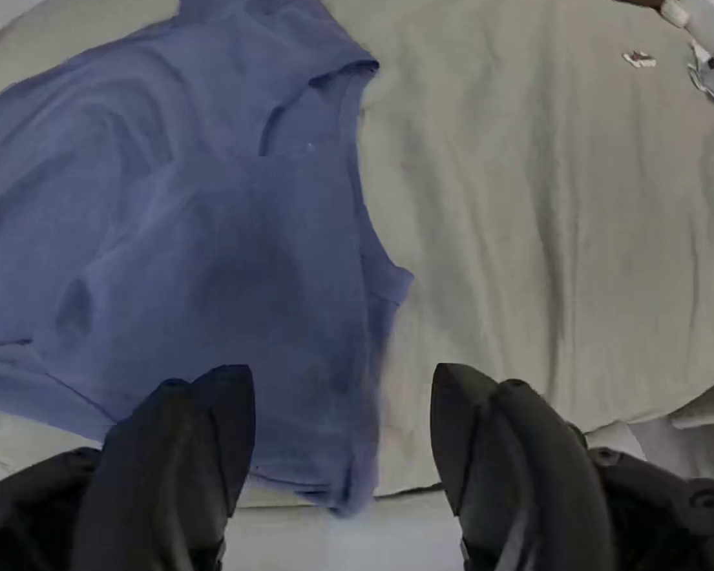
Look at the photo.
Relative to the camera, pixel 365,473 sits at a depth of 16 cm.
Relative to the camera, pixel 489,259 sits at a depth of 20 cm.
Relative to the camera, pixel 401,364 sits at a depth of 18 cm.
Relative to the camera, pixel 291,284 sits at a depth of 19 cm.
